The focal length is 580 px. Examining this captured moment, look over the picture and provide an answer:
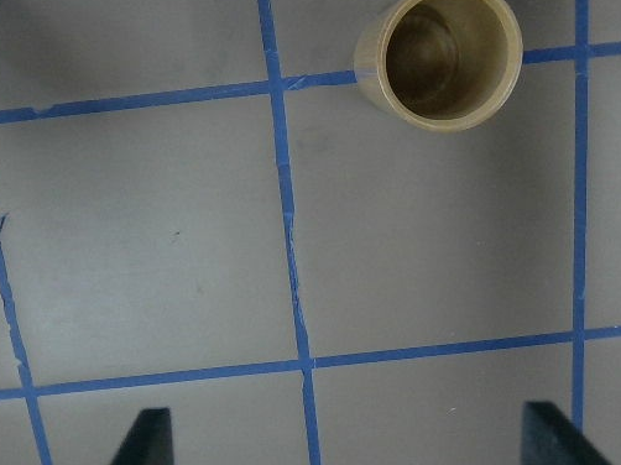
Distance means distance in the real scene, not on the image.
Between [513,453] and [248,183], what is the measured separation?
0.35m

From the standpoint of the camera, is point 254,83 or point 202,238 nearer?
point 254,83

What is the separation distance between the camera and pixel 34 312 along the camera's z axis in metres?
0.49

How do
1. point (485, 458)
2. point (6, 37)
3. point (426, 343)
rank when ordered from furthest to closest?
point (485, 458)
point (426, 343)
point (6, 37)

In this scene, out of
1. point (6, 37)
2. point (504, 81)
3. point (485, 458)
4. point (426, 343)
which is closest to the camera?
point (504, 81)

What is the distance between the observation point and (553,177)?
0.47 meters

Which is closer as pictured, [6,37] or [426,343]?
[6,37]

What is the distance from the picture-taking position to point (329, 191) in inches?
18.39

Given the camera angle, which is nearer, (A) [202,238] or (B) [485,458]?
(A) [202,238]

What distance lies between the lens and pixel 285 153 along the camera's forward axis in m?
0.46

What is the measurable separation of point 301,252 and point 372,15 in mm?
196

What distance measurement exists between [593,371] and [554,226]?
14.2 centimetres

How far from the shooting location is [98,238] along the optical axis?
474 mm

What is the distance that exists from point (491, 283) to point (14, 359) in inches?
16.46

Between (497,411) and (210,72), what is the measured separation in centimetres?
38.5

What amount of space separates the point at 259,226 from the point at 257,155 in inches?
2.35

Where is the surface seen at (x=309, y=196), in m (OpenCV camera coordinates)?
(-0.001, -0.030, 0.468)

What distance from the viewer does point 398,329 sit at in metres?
0.50

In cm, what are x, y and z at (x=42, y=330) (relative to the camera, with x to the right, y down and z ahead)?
(-23.1, 8.5, 49.6)

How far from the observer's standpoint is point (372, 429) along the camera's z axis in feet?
1.74

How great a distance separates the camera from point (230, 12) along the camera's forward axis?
0.43m

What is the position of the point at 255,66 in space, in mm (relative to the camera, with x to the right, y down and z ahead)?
(-42, -128, 438)

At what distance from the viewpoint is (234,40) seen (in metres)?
0.43
